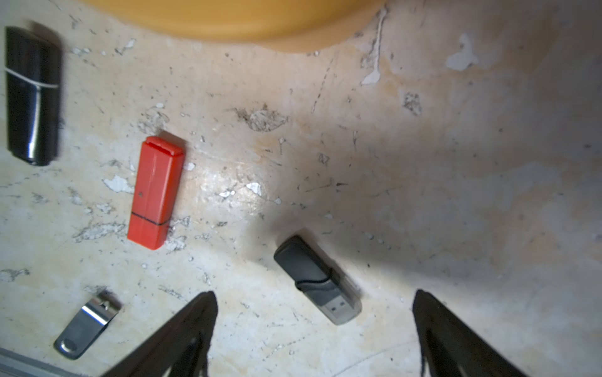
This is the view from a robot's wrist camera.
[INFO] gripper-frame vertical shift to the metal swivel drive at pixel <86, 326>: 0.045 meters down
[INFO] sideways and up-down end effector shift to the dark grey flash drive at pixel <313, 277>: 0.004 meters right and 0.000 meters up
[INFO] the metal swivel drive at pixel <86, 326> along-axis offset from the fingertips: 0.018 meters
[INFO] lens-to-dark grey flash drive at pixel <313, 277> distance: 0.109 meters
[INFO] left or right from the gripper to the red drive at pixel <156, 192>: Left
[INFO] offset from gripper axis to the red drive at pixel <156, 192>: 0.073 meters left and 0.040 meters up
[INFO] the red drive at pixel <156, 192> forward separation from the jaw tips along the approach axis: 0.027 meters
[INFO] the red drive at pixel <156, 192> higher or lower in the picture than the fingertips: Higher
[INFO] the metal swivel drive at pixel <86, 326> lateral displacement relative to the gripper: 0.138 meters left
